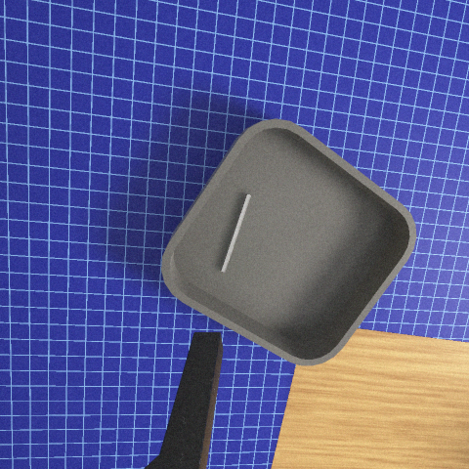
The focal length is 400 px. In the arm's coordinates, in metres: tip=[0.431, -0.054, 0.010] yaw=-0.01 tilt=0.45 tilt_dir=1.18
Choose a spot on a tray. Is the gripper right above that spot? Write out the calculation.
Tray: at (288, 244)
Spot straight below the gripper: (293, 257)
Error right in the image ≈ -0.003 m
Error up in the image ≈ 0.008 m
Image right, in the arm's axes = (cos(yaw), sin(yaw)) = (cos(-0.01), sin(-0.01)) = (1.000, -0.010)
Image up, in the arm's axes = (-sin(yaw), cos(yaw)) = (0.010, 1.000)
Move = error right * image right + error up * image up = -0.003 * (1.000, -0.010) + 0.008 * (0.010, 1.000) = (-0.003, 0.008) m
New position = tip + move = (0.431, -0.054) + (-0.003, 0.008) = (0.428, -0.046) m
Length of the move = sqrt((-0.003)^2 + 0.008^2) = 0.009 m
Lined up (within 0.02 m)? 0.009 < 0.02, so yes
